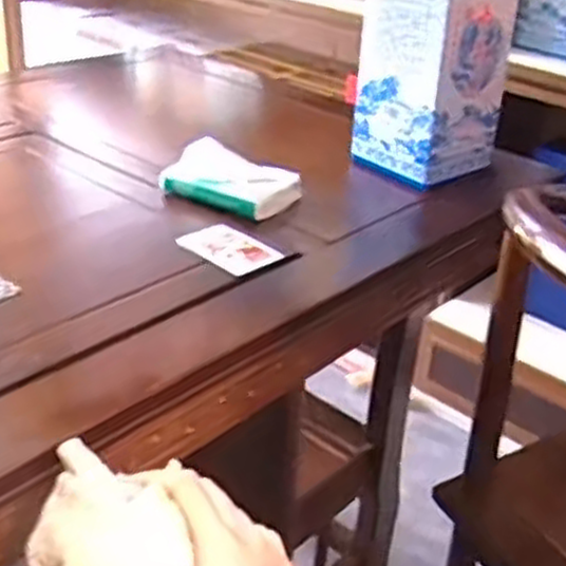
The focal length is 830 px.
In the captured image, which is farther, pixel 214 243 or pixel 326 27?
pixel 326 27

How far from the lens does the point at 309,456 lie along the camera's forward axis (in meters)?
1.18

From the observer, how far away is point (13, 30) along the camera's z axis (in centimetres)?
253.3

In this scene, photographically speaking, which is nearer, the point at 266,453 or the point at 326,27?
the point at 266,453

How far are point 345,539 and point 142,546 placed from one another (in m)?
0.86

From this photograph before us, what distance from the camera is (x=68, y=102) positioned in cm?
250.9

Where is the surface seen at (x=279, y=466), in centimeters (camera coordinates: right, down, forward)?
(-0.4, 22.7, 104.4)

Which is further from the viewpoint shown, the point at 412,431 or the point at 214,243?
the point at 412,431

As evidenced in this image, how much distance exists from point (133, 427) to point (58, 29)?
2.15 m

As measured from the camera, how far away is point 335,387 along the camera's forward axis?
1797mm

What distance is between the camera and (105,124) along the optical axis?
2.50m

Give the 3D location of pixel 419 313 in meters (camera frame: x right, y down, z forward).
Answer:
(0.178, 0.039, 1.065)

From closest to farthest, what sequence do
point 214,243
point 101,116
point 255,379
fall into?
point 255,379, point 214,243, point 101,116

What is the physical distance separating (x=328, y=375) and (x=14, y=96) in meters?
1.43

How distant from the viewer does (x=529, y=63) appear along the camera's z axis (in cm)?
153.9

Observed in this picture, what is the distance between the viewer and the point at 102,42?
7.771ft

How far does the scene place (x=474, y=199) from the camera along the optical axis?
3.424 feet

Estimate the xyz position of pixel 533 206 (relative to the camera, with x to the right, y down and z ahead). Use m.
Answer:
(0.196, -0.060, 0.632)

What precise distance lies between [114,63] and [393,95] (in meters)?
1.63

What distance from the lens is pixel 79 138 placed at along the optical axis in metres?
2.56

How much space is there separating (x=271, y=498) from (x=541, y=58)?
968 millimetres

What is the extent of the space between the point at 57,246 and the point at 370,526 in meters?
1.81

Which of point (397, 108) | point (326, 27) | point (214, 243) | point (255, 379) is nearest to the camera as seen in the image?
point (255, 379)
